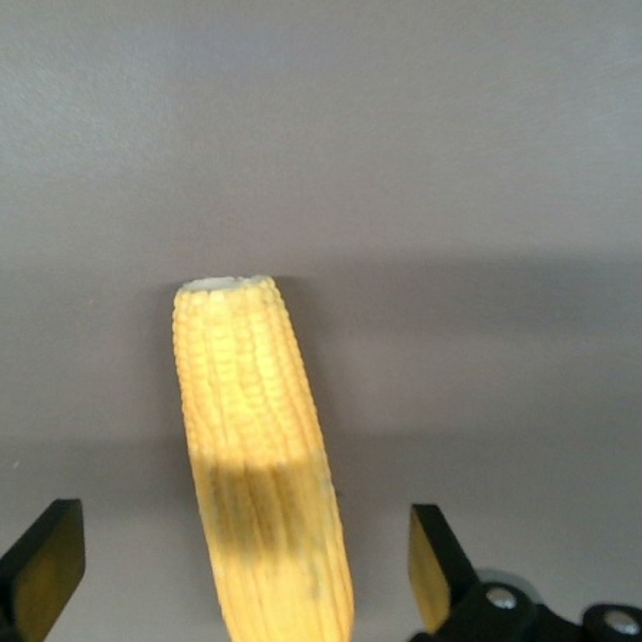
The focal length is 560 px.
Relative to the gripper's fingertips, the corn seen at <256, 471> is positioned 0.1 cm to the right, 0.6 cm up and 1.9 cm forward.
